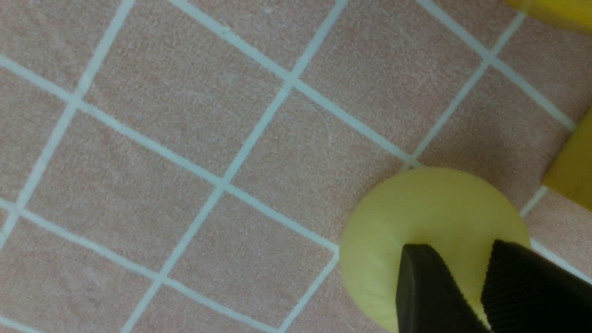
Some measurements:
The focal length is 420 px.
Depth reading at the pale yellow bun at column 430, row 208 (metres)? 0.124
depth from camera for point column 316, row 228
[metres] 0.154
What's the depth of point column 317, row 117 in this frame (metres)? 0.143
